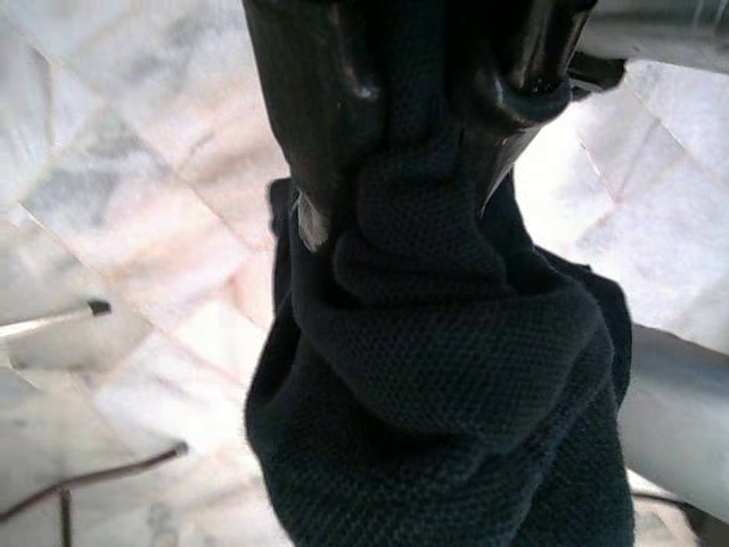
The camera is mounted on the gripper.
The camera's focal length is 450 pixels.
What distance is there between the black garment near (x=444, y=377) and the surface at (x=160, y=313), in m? 0.916 m
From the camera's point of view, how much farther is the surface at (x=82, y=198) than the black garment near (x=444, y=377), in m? 0.732 m
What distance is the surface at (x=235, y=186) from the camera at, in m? 0.791 m
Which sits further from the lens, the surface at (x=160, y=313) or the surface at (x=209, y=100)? the surface at (x=160, y=313)
